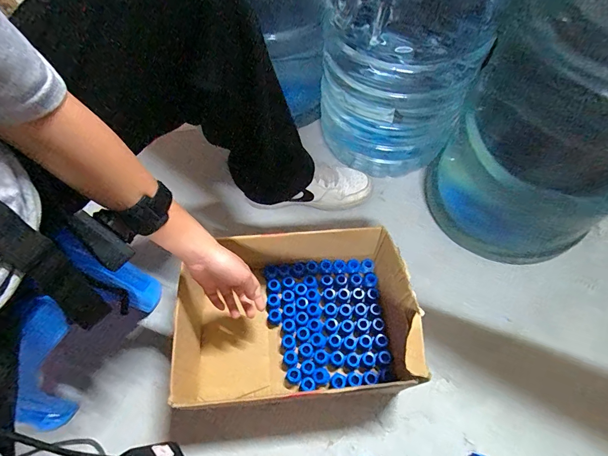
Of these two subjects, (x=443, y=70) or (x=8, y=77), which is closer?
(x=8, y=77)

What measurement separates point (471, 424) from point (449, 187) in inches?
14.85

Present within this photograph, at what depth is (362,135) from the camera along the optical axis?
0.59m

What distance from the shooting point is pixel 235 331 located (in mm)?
565

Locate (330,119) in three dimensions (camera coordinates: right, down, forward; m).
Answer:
(0.049, -0.196, 0.637)

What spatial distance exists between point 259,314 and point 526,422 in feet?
1.37

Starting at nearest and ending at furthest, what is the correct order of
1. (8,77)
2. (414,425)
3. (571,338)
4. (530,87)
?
(8,77), (530,87), (414,425), (571,338)

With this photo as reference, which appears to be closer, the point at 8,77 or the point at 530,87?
the point at 8,77

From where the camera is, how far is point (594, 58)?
34.2 centimetres

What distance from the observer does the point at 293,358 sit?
0.53m

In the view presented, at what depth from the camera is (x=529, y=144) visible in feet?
1.59

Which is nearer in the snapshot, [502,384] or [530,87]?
[530,87]

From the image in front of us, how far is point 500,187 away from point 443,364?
0.29 m

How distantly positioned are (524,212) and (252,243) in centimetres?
41.9

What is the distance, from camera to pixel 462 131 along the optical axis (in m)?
0.57

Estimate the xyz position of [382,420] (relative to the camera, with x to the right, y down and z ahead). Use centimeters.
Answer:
(11.3, 27.6, 50.7)

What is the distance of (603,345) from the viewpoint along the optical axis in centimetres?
55.1

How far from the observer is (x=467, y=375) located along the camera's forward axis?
53.8 centimetres

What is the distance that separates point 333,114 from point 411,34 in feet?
0.64

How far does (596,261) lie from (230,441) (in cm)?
66.9

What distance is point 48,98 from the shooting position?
269mm

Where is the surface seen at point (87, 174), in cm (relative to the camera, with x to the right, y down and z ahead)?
(-19.2, -4.7, 31.3)

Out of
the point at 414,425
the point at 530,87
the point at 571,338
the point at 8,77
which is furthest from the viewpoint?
the point at 571,338
